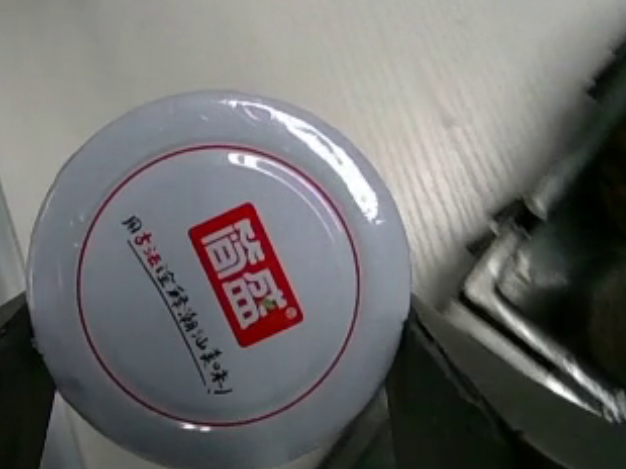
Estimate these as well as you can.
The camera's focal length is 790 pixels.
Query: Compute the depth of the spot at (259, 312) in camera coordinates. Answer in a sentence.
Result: The spot at (259, 312) sits about 12.4 centimeters away.
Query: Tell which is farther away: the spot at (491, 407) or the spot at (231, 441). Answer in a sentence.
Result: The more distant is the spot at (231, 441).
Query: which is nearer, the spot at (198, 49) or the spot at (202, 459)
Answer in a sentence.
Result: It's the spot at (202, 459).
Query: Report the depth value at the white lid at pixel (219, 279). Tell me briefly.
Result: Around 12.3 centimeters.
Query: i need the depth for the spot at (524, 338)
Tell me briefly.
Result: Roughly 26.7 centimeters from the viewpoint.
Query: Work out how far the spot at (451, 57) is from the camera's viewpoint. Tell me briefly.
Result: Roughly 36.3 centimeters from the viewpoint.
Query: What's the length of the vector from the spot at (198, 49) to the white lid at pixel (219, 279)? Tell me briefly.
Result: ~26.2 centimeters
